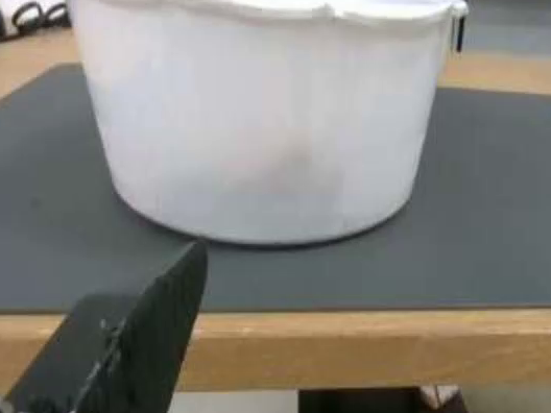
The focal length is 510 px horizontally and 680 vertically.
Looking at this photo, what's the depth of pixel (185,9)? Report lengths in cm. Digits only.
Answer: 23.3
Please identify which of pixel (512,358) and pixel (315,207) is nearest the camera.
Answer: pixel (512,358)
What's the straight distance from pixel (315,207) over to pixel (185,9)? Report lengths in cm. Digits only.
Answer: 9.6
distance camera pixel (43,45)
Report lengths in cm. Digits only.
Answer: 70.4
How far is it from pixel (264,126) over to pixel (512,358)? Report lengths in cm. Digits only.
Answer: 15.0
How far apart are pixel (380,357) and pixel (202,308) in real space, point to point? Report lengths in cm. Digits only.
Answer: 8.5
